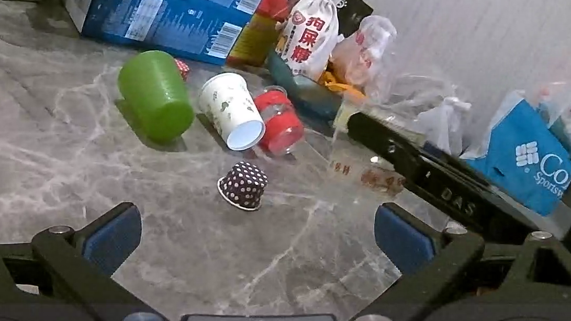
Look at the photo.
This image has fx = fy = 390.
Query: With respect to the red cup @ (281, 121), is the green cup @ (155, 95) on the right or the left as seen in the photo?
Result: left
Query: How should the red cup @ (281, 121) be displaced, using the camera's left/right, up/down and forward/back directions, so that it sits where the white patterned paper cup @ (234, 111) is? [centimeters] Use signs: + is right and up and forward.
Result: (-5.9, 1.3, -4.8)
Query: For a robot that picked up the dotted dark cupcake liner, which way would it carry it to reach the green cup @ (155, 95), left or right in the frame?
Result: left
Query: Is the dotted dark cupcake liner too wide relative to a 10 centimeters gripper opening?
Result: No
